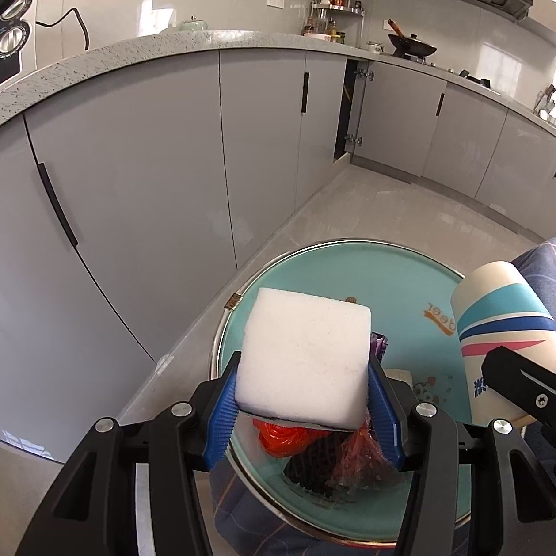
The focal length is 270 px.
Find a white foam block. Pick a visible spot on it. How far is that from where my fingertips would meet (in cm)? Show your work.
Where the fingertips would meet: at (301, 362), depth ≈ 13.1 cm
White foam block: at (302, 370), depth ≈ 10.5 cm
Ahead = object depth - fingertip depth = 10.5 - 13.1 = -2.6 cm
Right of the fingertips ≈ 0.0 cm
Down from the fingertips ≈ -0.3 cm
Total distance = √(ahead² + right² + down²) = √((-2.6)² + 0.0² + (-0.3)²) = 2.6 cm
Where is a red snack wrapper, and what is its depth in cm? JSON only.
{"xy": [280, 441], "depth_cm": 19.2}
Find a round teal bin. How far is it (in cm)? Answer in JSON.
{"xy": [406, 288], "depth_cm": 24.4}
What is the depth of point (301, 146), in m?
0.91
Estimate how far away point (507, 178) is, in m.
1.20
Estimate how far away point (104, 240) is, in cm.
37.5
